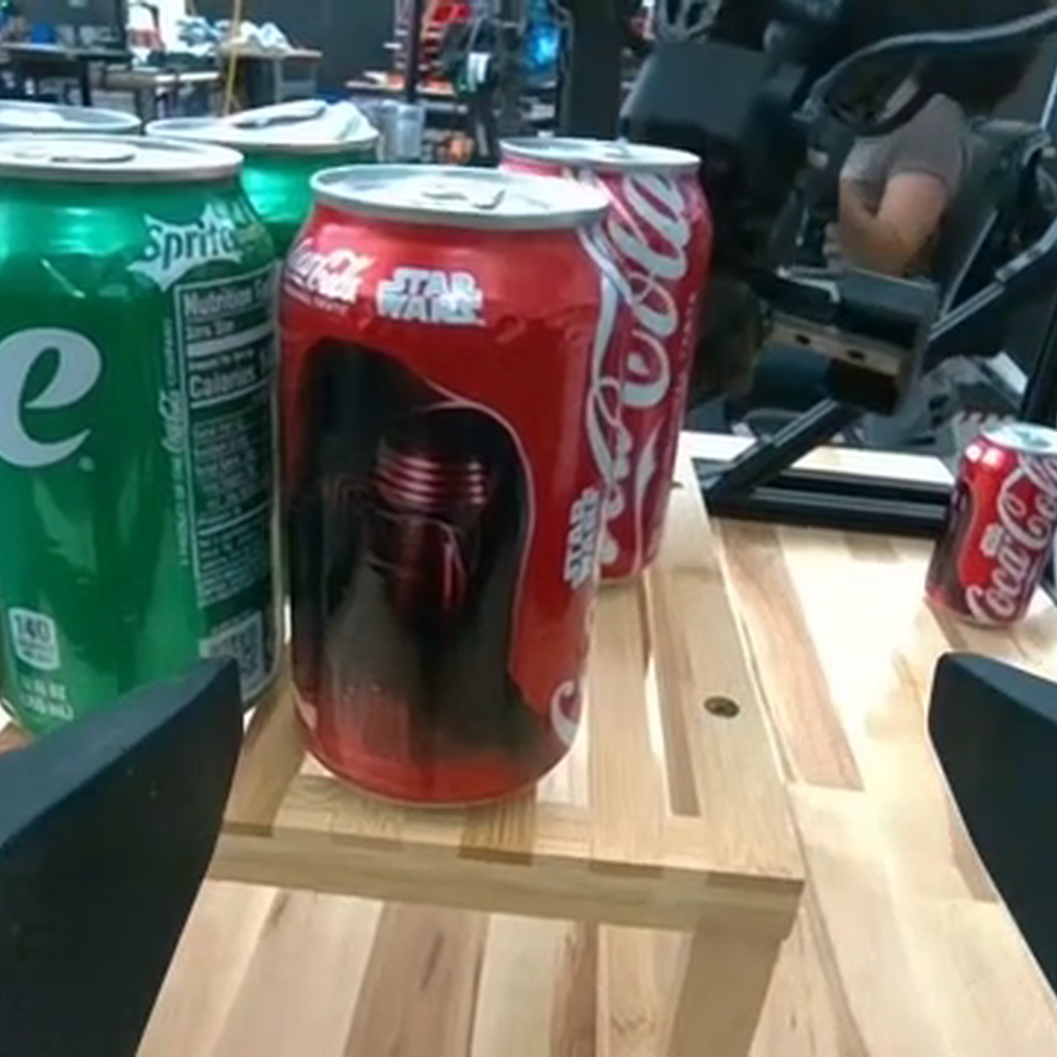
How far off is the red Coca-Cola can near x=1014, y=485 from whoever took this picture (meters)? 0.577 meters or so.
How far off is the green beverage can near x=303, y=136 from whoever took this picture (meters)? 0.214 meters or so.
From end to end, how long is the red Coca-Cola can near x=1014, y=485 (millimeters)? Around 130 millimeters long.
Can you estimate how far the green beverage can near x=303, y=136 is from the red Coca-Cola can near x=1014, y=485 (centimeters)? Best guess: 51.1 centimeters.
